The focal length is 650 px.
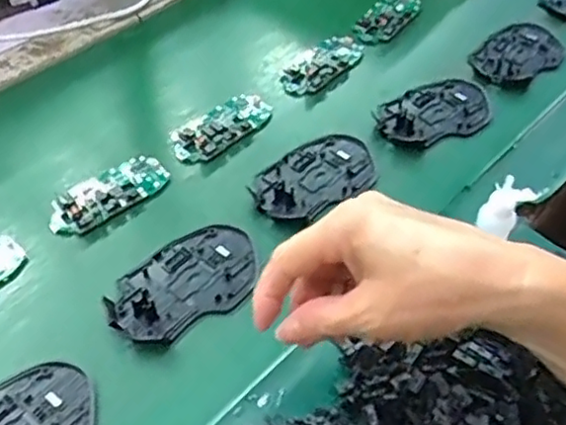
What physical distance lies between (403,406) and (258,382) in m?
0.088

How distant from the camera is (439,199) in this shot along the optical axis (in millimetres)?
515

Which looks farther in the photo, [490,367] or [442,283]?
[490,367]

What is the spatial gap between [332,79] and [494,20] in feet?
0.897

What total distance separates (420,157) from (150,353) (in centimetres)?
27.4

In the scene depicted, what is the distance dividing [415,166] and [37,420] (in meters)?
0.340

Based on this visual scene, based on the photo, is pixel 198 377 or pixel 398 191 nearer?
pixel 198 377

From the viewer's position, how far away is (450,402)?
1.194 feet

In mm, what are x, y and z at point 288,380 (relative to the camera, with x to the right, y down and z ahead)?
(4, 103, 401)

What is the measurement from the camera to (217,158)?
0.561 m

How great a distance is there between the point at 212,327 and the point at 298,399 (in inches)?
3.20

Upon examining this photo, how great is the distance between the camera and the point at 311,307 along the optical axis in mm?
327

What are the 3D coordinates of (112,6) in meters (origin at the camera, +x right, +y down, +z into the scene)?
(-0.184, -0.222, 0.704)

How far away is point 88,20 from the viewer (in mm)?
697

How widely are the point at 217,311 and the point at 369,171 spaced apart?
7.08 inches

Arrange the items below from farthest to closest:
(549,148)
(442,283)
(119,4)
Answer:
(119,4) > (549,148) > (442,283)

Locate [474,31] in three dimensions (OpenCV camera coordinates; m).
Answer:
(0.207, -0.196, 0.705)

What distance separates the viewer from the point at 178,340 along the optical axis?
1.426 ft

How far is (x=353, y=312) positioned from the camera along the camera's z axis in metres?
0.305

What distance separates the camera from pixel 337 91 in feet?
2.056

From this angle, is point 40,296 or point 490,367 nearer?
point 490,367

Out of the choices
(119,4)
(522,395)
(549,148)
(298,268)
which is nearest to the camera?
(298,268)

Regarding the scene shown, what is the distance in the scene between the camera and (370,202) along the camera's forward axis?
31.9 centimetres
